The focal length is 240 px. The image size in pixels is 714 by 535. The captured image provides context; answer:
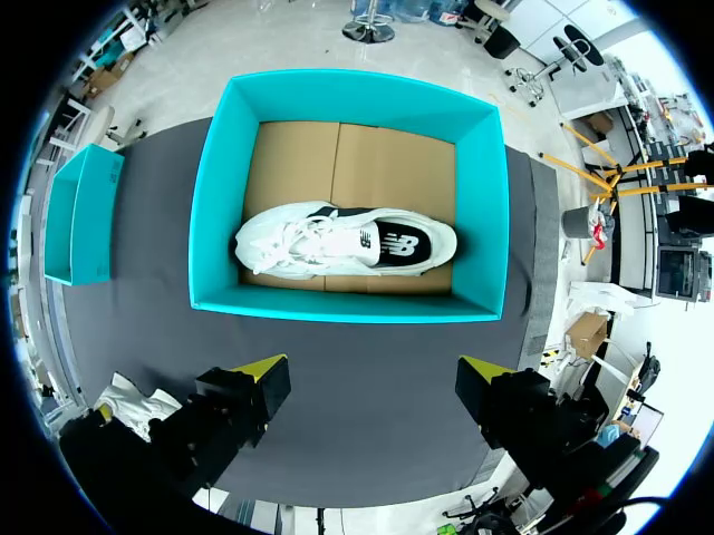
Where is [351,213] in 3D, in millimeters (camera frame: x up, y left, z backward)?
(72, 27, -271)

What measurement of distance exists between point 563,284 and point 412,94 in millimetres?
1822

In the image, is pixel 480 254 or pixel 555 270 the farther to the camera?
pixel 555 270

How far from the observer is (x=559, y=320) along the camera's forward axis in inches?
55.00

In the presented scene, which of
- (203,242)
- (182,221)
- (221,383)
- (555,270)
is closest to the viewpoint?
(221,383)

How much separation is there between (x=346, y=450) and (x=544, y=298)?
1.843ft

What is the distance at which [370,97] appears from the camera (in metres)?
0.257

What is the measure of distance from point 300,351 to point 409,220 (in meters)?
0.270

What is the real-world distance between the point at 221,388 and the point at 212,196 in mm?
258

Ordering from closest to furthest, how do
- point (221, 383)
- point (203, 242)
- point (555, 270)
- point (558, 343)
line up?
1. point (221, 383)
2. point (203, 242)
3. point (555, 270)
4. point (558, 343)

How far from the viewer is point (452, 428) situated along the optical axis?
433 millimetres

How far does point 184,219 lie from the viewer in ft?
1.009

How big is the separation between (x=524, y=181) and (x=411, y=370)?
18.03 inches

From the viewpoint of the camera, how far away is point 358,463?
40.6 cm

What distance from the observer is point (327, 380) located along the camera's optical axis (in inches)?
14.79

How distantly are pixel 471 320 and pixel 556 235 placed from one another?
395 millimetres

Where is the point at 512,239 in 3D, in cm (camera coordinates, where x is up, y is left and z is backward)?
(7.1, -27.6, -40.8)

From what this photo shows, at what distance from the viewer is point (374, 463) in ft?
1.351

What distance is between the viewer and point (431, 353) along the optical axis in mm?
401

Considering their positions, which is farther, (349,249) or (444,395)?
(444,395)

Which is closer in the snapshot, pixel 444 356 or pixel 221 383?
pixel 221 383

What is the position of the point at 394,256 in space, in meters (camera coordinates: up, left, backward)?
(0.024, -0.026, -0.316)

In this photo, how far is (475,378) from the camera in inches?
3.53
